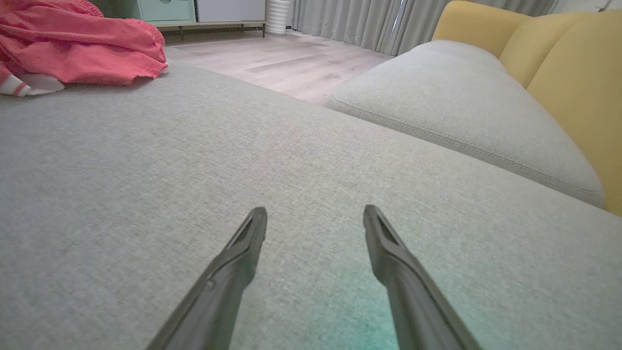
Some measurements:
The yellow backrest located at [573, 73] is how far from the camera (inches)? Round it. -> 29
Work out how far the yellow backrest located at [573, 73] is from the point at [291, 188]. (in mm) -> 1101
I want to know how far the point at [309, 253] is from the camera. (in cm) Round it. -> 13
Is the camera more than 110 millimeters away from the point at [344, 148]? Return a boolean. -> True
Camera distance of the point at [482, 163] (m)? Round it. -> 0.27
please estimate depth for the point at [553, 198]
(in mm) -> 233
